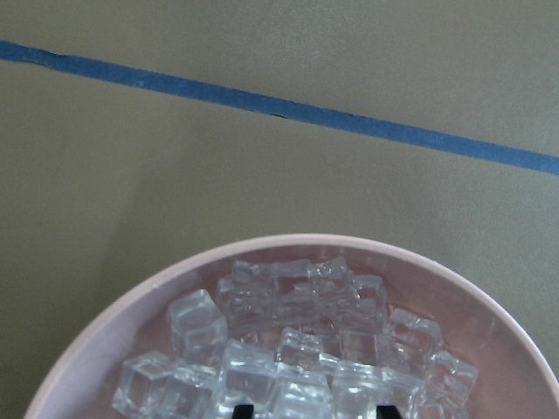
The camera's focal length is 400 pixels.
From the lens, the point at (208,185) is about 22.7 centimeters away.
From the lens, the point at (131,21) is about 21.9 centimeters away.
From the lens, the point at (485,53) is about 23.5 centimeters away.
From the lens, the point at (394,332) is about 19.6 centimeters away.
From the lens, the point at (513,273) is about 24.3 centimeters away.
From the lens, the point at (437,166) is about 23.6 centimeters away.
